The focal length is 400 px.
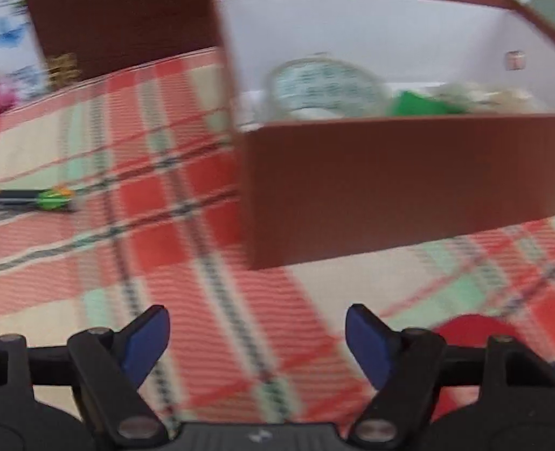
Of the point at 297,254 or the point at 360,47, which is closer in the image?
the point at 297,254

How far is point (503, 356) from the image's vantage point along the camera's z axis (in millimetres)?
81

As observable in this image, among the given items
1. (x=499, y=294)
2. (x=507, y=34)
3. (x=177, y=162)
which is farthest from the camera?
(x=507, y=34)

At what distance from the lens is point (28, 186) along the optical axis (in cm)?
28.2

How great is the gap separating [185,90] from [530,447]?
0.369 metres

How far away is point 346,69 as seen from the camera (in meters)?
0.299

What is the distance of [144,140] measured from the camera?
1.030 feet

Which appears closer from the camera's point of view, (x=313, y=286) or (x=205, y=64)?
(x=313, y=286)

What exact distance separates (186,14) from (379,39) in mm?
218

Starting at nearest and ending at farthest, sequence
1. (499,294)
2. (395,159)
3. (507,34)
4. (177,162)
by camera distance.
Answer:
(395,159)
(499,294)
(177,162)
(507,34)

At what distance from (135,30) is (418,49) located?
0.300m

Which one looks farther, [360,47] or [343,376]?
[360,47]

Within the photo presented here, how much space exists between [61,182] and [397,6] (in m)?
0.321

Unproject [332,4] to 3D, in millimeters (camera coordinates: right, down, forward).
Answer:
(47, -181, 292)

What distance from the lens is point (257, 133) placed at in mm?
152

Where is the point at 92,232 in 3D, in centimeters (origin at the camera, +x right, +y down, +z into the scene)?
(-12.7, 0.5, 25.6)

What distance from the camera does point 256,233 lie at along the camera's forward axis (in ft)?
0.680

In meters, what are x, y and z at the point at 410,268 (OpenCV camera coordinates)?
(0.082, 0.027, 0.239)

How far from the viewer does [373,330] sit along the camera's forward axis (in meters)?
0.116

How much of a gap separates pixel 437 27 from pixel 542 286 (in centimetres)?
24.8

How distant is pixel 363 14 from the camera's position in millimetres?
304

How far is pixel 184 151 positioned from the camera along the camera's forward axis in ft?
1.003

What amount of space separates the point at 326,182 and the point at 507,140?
3.94 inches
